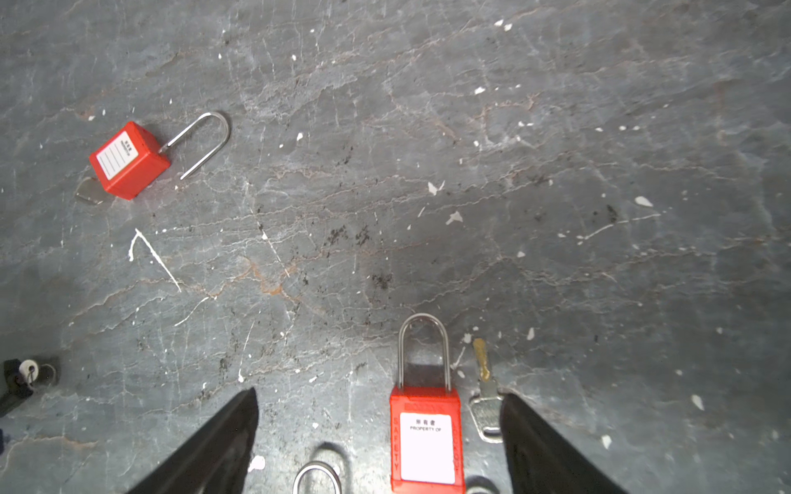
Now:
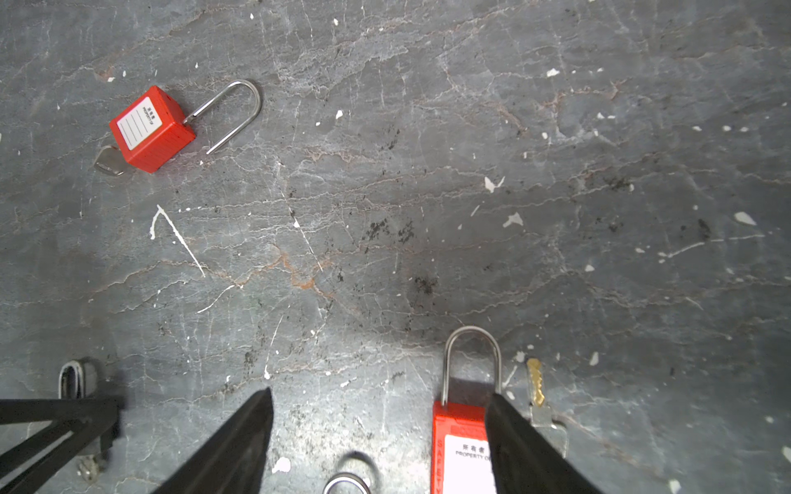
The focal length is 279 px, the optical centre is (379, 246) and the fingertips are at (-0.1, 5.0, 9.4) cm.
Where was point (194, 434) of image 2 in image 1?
[172, 442]
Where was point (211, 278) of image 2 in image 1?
[187, 293]
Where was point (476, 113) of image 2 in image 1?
[417, 128]
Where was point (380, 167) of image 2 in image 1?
[337, 180]
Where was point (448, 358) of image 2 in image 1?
[402, 344]
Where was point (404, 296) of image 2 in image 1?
[363, 293]
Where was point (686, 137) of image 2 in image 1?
[591, 137]
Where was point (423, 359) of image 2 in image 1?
[382, 349]
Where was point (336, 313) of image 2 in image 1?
[303, 314]
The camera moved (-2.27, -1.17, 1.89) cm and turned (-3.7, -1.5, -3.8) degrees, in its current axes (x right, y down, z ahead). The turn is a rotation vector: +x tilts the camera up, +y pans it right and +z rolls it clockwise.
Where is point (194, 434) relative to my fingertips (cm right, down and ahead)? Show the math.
In image 1: (172, 442)
Lens distortion: small
With the camera's turn undone = (172, 442) rotated by (3.7, 1.5, 3.8) degrees = (180, 400)
Shift in y = 400 - 434 = -34 px
Pixels from centre = 400 - 246 = 154 px
Depth = (focal length · move down - pixels from centre · move ahead) / shift = (279 · (-1.17) - 154 · 1.89) / (-34) = (-326.43 - 291.06) / (-34) = -617.49 / (-34) = 18.2 cm
Right of the camera ≈ -12.1 cm
Down from the camera ≈ 11.5 cm
Offset = (right, down, depth) - fingertips = (-12.1, 11.5, 18.2) - (-0.1, 5.0, 9.4) = (-12.0, 6.5, 8.8) cm
Is that point where the fingertips would close? no
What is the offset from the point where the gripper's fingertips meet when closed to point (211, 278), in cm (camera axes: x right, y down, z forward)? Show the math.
In image 1: (187, 293)
Lens distortion: small, but non-square pixels can throw off triangulation
Depth by eye ≈ 19.7 cm
Right of the camera ≈ -11.8 cm
Down from the camera ≈ 2.1 cm
Offset = (right, down, depth) - fingertips = (-11.8, 2.1, 19.7) - (-0.1, 5.0, 9.4) = (-11.7, -2.9, 10.3) cm
Is that point where the fingertips would close? no
